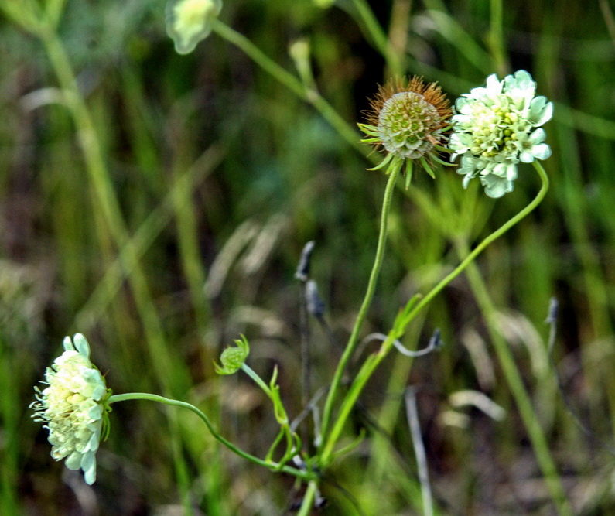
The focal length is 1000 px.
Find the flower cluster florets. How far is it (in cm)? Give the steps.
Position in the image: (73, 408)
Opposite edges: (67, 336), (89, 483)
Span in pixels = √((89 − 67)² + (483 − 336)²) = 149 px
Physical span ≈ 3.0 cm
Depth = focal length × physical span ÷ span in pixels = 1000 × 3.0 ÷ 149 = 20.1 cm
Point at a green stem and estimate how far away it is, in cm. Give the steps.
Position in the image: (406, 321)
Opposite edges: (320, 465), (545, 172)
Span in pixels = √((545 − 320)² + (465 − 172)²) = 369 px
Physical span ≈ 8.4 cm
Depth = focal length × physical span ÷ span in pixels = 1000 × 8.4 ÷ 369 = 22.8 cm
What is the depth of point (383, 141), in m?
0.199
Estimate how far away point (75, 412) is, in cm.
20.3
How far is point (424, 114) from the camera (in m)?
0.200
